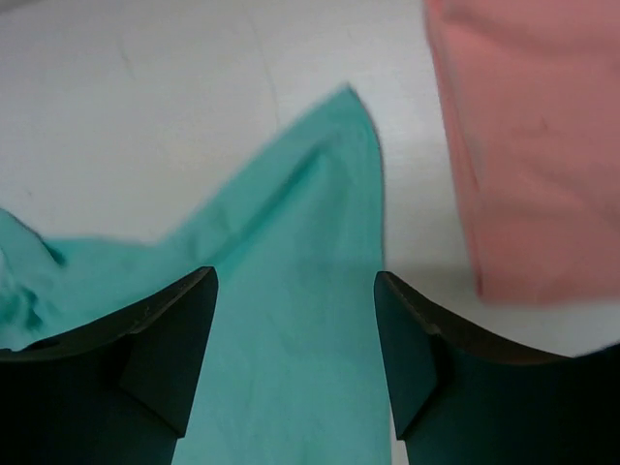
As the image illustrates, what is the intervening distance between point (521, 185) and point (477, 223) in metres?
0.031

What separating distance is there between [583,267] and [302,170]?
185mm

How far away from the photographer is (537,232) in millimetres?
211

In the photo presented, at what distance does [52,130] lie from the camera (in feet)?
1.184

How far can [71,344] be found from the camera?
2.95 inches

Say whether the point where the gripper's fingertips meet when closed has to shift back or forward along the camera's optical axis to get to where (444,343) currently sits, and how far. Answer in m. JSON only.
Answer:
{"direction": "back", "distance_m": 0.070}

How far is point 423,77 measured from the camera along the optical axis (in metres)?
0.247

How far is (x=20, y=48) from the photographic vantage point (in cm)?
36.1

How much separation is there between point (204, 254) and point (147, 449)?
0.238 m

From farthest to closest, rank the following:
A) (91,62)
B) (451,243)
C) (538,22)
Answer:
(91,62) > (451,243) > (538,22)

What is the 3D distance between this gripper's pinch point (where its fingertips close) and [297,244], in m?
0.141

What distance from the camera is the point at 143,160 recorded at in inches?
12.96

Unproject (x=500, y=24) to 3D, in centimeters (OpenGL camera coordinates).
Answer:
(10.1, 11.4, -19.9)

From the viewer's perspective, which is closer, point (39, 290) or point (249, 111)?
point (249, 111)

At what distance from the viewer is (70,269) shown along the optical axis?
1.235 ft

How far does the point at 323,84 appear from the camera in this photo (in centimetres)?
27.0

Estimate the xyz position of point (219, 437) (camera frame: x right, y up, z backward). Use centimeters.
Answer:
(-8.2, -17.9, -33.9)

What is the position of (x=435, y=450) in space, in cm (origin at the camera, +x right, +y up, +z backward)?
(2.8, -4.7, -8.3)

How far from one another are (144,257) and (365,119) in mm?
228

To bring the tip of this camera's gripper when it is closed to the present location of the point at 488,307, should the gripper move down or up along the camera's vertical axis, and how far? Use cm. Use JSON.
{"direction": "down", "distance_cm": 3.0}

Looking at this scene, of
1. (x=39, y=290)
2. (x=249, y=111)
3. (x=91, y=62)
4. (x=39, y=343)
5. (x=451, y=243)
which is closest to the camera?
(x=39, y=343)

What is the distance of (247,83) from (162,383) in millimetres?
247

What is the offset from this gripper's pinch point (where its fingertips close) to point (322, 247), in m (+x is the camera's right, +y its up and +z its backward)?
(0.015, 0.010, -0.134)

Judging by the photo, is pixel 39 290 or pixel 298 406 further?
pixel 39 290

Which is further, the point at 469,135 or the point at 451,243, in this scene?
the point at 451,243

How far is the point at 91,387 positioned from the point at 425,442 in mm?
71

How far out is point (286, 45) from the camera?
27.5cm
